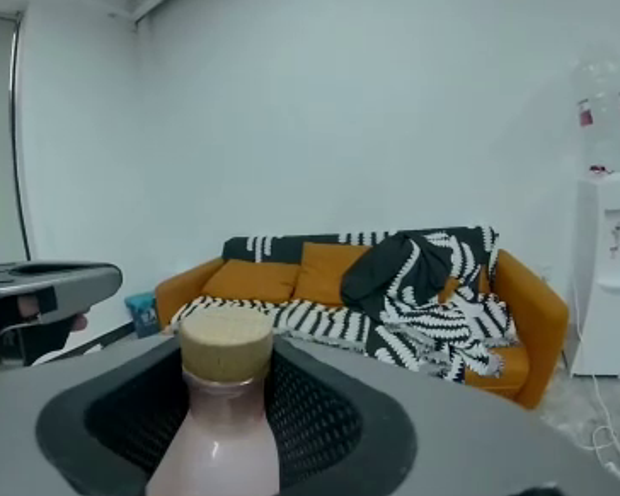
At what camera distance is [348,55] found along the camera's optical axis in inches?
49.20

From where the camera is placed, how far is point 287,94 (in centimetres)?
140.7

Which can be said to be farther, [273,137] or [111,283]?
[273,137]

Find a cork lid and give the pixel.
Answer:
[227, 341]

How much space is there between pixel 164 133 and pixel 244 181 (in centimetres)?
86.6

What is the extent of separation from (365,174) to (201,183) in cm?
112.9

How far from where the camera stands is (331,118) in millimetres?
1376

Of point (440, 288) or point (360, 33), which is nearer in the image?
point (440, 288)

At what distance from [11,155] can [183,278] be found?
4.960ft

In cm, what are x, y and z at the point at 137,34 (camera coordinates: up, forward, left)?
(196.0, 151.5, 144.4)

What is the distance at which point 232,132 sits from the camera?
61.63 inches

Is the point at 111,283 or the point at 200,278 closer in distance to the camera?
the point at 111,283

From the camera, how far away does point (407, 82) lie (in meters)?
1.210

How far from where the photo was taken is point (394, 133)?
130.4 cm

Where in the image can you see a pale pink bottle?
[208, 466]

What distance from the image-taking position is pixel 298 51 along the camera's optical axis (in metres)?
1.313

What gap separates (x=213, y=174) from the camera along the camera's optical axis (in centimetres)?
167.7

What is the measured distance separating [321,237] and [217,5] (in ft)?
6.046

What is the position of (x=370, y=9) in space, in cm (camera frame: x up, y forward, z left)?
(127.5, 113.5, -43.2)
